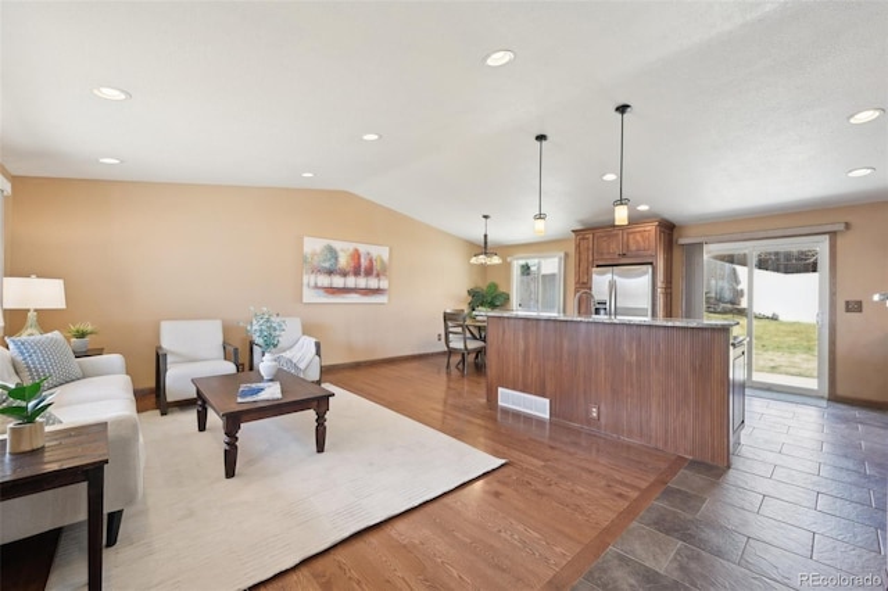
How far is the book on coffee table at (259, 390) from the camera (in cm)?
275.4
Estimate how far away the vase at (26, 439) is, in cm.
146.3
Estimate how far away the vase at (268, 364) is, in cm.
313.5
